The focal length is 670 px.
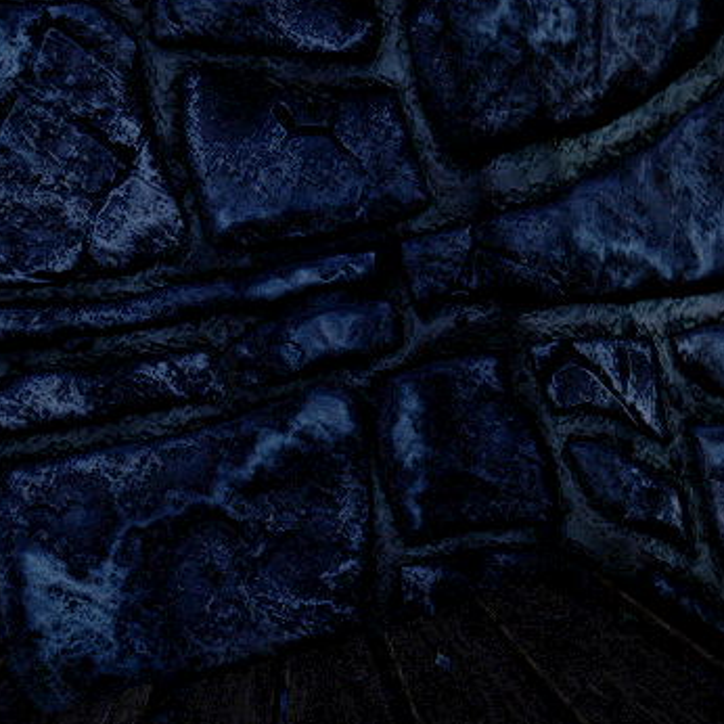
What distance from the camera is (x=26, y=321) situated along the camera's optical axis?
2.08m

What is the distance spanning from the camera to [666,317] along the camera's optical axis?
1427 millimetres

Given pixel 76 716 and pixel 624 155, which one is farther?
pixel 76 716

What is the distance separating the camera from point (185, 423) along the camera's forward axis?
6.97 feet

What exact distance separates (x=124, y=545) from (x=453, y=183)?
59.4 inches

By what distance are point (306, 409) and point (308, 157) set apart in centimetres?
79

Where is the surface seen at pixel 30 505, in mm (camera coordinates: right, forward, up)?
(-960, 2076, -427)

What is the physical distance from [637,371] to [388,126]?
1133 mm

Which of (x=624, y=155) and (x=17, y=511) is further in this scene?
(x=17, y=511)

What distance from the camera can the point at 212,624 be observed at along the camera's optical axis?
2125mm

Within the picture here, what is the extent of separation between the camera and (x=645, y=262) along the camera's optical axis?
1466mm

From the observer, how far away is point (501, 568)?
2181mm

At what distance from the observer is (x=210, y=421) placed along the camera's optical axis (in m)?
2.13

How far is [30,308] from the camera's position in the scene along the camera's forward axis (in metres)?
2.08

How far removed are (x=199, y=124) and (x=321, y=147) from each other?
14.5 inches

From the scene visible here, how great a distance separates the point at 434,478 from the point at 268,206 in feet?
3.35

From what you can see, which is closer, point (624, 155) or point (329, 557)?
point (624, 155)

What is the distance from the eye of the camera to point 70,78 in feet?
6.90

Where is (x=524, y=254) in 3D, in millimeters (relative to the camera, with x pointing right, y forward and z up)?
(499, 1998, 324)

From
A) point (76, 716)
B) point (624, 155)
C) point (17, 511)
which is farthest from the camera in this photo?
point (17, 511)

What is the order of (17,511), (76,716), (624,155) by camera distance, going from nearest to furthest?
1. (624,155)
2. (76,716)
3. (17,511)

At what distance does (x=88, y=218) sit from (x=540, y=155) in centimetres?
134

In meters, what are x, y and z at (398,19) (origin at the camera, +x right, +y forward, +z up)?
(0.13, 2.14, 1.07)
